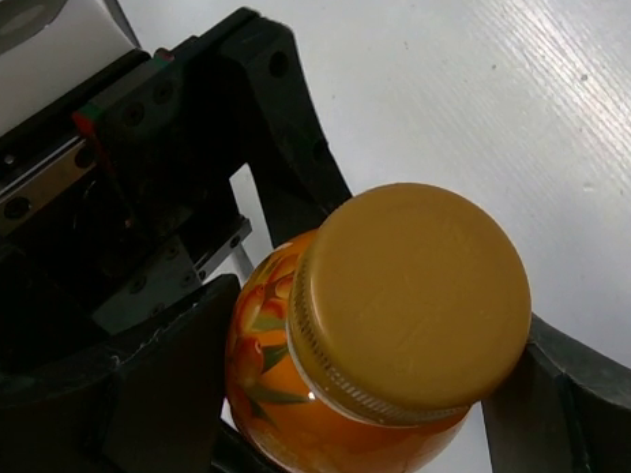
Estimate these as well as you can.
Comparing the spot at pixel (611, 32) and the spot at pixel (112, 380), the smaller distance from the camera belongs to the spot at pixel (112, 380).
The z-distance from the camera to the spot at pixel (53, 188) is 5.6 inches.
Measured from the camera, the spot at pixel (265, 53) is 5.9 inches away.
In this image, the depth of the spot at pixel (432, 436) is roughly 4.3 inches.
